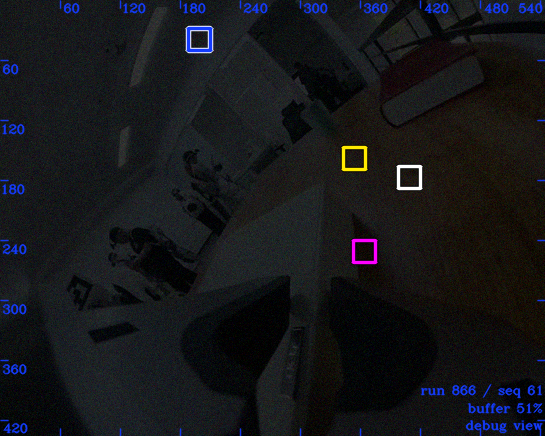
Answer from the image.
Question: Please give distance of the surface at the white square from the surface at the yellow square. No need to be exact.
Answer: The distance is about 14 cm.

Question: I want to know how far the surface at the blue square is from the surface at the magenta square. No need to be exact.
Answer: I get 367 cm.

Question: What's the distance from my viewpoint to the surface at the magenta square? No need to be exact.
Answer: The camera is 16 cm from the surface at the magenta square.

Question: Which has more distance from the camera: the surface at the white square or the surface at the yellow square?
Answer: My answer is the surface at the yellow square.

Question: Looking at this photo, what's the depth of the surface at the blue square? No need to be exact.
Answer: Looks like 199 cm.

